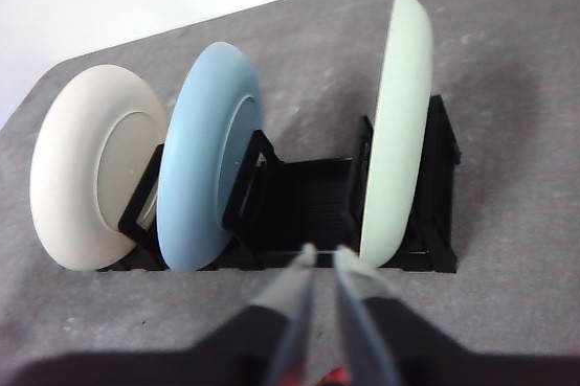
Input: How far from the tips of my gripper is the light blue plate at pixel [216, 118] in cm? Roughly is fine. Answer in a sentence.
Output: Distance is 23 centimetres.
